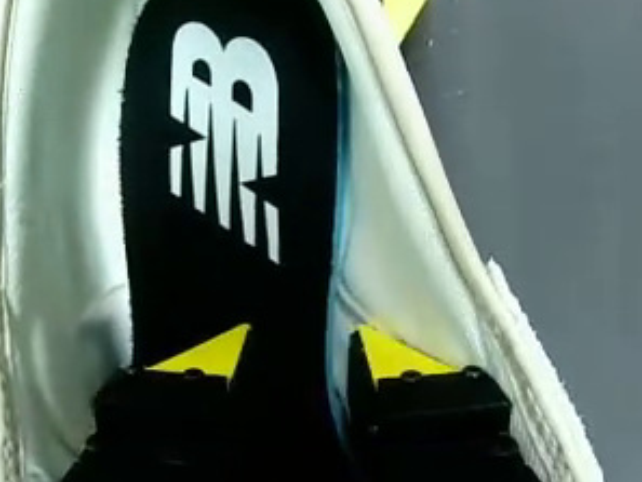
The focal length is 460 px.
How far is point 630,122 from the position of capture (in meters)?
0.144

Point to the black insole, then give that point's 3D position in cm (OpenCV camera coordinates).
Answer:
[241,178], at (-2.1, -1.6, 11.6)

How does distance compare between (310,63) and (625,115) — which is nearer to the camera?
(310,63)

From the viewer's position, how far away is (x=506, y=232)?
0.499 feet

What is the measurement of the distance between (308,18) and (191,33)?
30mm

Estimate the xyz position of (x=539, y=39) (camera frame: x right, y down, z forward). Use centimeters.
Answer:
(7.9, -6.9, 13.9)

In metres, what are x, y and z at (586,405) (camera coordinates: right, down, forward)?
(0.115, 0.077, 0.168)

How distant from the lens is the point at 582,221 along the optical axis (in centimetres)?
15.2

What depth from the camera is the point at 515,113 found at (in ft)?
0.472

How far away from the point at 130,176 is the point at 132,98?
2.1 cm

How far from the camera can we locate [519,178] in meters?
0.148

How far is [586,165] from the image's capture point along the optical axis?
0.147 metres

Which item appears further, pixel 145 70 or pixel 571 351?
pixel 571 351

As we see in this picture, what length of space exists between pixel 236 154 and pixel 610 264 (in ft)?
0.478

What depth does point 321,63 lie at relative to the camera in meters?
0.104

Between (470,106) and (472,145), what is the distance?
0.013 meters

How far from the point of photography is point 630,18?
136 mm
